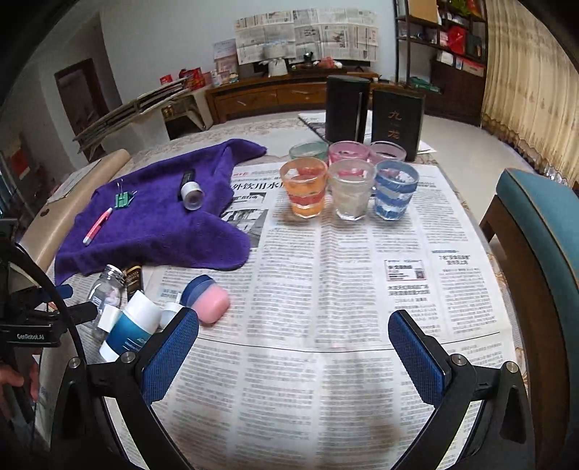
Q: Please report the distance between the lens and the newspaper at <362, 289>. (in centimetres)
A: approximately 18.0 centimetres
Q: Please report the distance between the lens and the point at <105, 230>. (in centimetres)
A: approximately 28.2 centimetres
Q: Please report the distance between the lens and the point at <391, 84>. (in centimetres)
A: approximately 150.2 centimetres
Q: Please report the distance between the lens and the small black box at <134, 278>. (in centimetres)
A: approximately 20.2 centimetres
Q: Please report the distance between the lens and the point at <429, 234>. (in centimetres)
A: approximately 20.8 centimetres
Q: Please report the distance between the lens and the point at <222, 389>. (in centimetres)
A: approximately 13.7 centimetres
